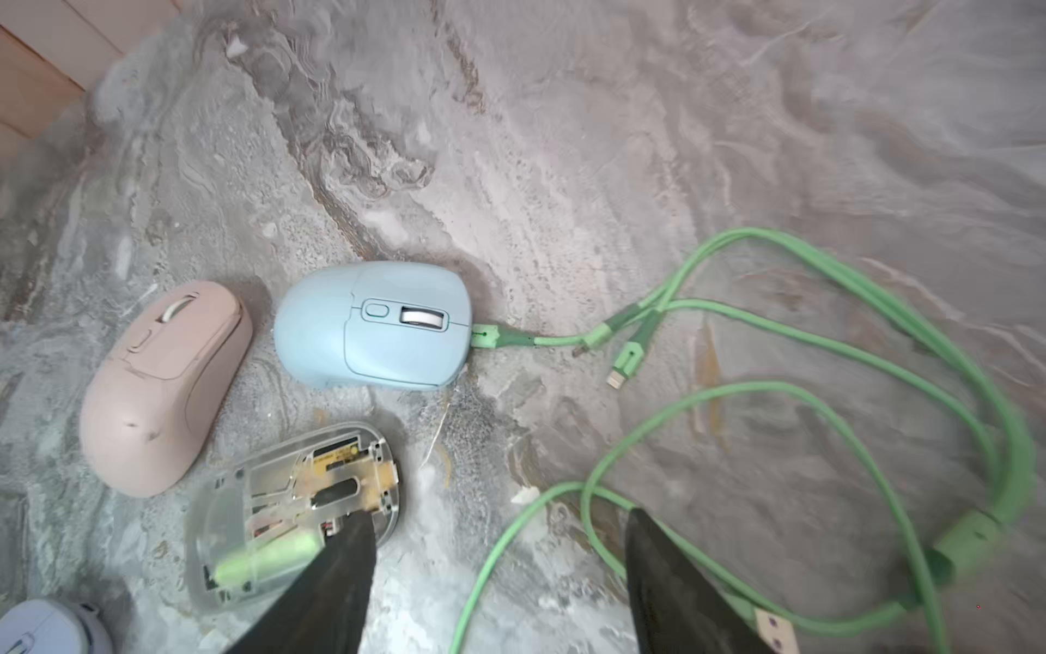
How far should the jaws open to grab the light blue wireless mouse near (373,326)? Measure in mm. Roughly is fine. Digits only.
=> 56
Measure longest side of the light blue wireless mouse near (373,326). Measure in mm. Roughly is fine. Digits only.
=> 97
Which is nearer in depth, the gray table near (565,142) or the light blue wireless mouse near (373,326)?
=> light blue wireless mouse
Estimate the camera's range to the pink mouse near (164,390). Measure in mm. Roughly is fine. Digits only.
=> 177
